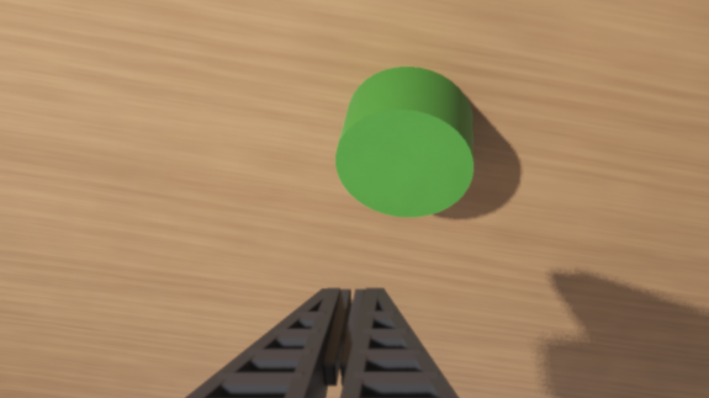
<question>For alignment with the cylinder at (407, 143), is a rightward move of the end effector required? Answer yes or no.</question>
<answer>yes</answer>
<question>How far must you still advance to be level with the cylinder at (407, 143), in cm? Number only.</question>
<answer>6.4</answer>
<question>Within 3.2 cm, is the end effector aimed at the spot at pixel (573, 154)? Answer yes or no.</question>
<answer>no</answer>
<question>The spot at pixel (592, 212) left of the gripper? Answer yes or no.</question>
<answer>no</answer>
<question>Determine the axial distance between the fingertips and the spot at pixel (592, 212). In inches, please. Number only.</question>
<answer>4.0</answer>
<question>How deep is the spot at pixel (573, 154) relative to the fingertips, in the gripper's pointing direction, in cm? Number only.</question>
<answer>9.3</answer>
